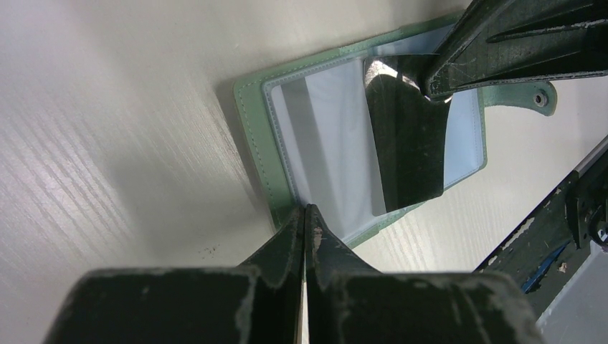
Determine whether the surface at (x=368, y=161) is positioned at a distance of less than 0.076 m from the camera.
Nope.
Report the depth value at the surface at (x=343, y=249). Roughly is fine.
About 0.09 m.
Which is closer: the surface at (x=508, y=58), the surface at (x=409, y=141)?
The surface at (x=508, y=58).
how far between the surface at (x=391, y=259) and the surface at (x=368, y=161)
Roughly is fine.
About 0.07 m.
